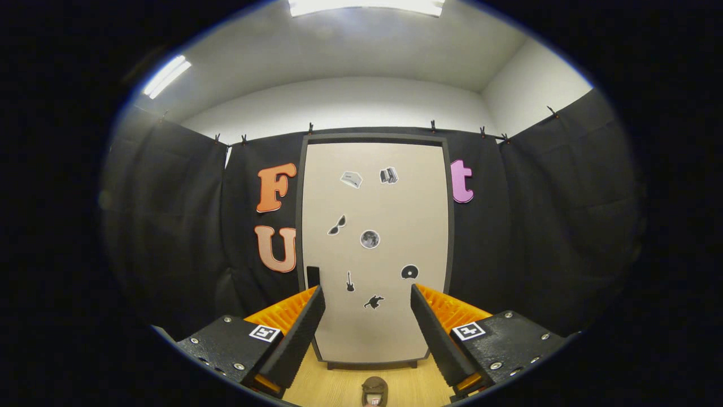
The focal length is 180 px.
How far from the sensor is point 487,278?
0.853 meters

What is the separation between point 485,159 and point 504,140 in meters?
0.256

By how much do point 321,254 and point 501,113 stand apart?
2045mm

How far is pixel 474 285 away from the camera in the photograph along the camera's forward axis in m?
0.860

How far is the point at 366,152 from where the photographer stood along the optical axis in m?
0.418

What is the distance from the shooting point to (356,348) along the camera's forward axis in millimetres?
375

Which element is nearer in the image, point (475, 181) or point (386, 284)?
point (386, 284)

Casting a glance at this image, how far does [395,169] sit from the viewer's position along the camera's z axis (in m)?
0.413

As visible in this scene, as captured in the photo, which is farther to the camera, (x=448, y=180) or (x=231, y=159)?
(x=231, y=159)

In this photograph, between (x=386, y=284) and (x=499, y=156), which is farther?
(x=499, y=156)

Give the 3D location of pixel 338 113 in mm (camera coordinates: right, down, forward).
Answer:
(-225, -897, 1291)

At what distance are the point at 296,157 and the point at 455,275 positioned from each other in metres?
1.190

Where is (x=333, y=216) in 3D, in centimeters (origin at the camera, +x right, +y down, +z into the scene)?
(-7.3, 1.5, 40.4)

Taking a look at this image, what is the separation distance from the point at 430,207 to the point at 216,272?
1.184m

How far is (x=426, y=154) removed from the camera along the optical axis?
417 mm

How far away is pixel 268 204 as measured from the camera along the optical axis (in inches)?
37.01

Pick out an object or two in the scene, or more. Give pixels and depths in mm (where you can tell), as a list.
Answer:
- dark handle (313,276): 375 mm
- wooden floor (333,387)
- closed shoe cabinet door (375,249): 397 mm

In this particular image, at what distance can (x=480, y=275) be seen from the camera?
0.863m
